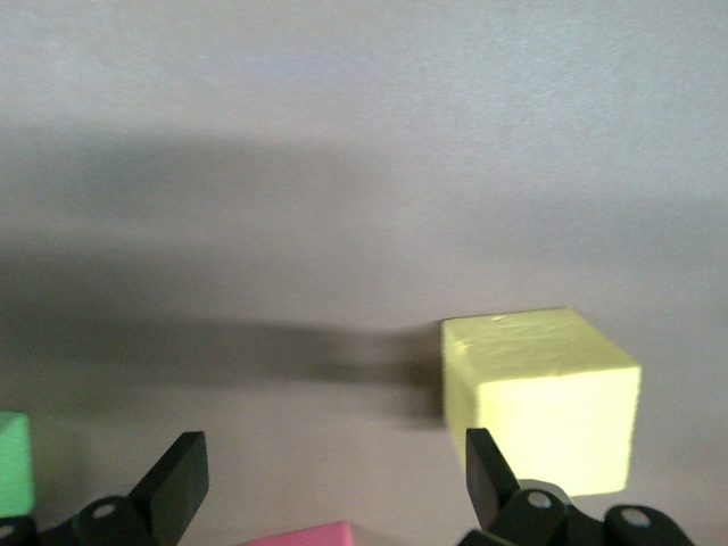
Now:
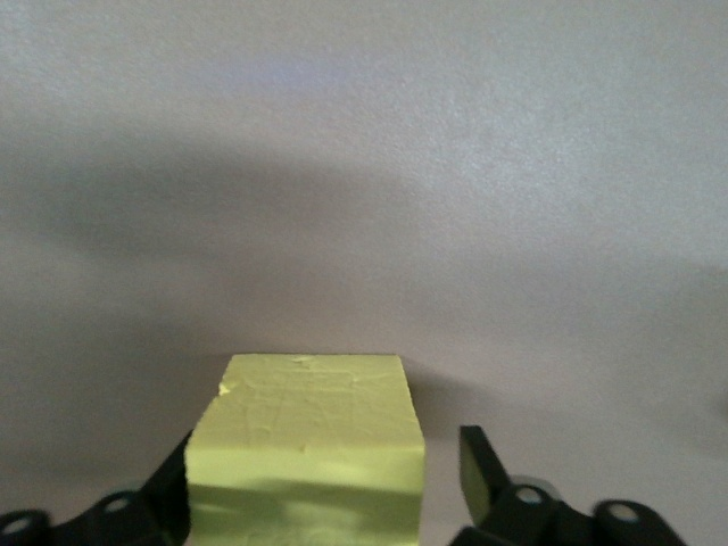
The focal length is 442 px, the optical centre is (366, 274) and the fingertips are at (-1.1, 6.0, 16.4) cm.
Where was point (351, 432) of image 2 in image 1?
[581, 362]
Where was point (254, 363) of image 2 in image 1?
[465, 325]
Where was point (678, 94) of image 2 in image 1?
out of view
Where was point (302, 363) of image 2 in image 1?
[500, 321]
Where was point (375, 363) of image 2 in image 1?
[555, 315]
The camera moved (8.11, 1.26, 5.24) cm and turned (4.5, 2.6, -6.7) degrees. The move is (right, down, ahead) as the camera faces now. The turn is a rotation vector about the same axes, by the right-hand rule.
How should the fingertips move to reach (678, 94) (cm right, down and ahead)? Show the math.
Same point in image 1: out of view, so can't triangulate
Depth ≈ 14.9 cm
Right of the camera ≈ 10.7 cm
Down from the camera ≈ -6.2 cm
Offset = (right, down, depth) - fingertips = (10.7, -6.2, 14.9) - (-1.1, 6.0, 16.4) = (11.8, -12.2, -1.5) cm
Between the fingers? no
